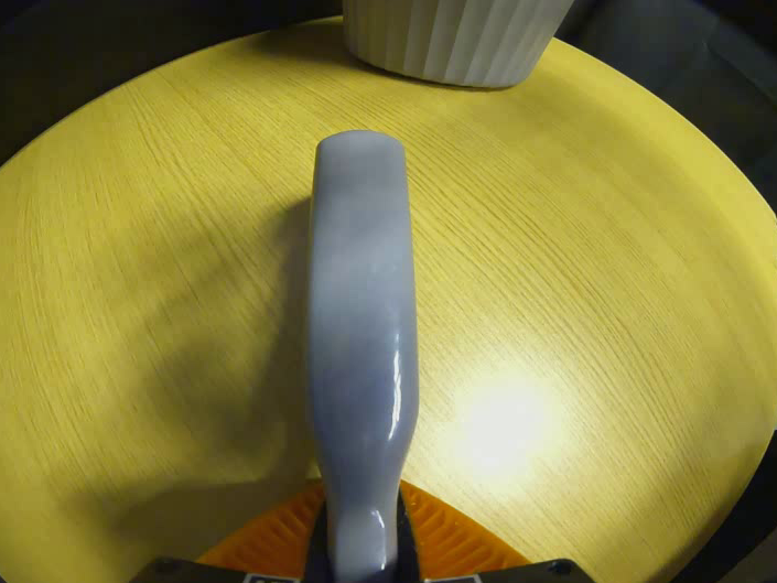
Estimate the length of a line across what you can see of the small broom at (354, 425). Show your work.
Physical size ≈ 2.7 cm
Edges: (313, 425), (414, 425)
Apparent size = 414 − 313 = 101 px
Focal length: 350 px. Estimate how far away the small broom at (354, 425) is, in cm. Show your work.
Distance = focal length × physical size / apparent size = 350 × 2.7 / 101 = 9.4 cm
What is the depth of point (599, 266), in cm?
16.1
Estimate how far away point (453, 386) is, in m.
0.137
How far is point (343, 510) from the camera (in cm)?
8.9
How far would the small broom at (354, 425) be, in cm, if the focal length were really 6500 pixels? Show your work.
Distance = focal length × physical size / apparent size = 6500 × 2.7 / 101 = 173.8 cm
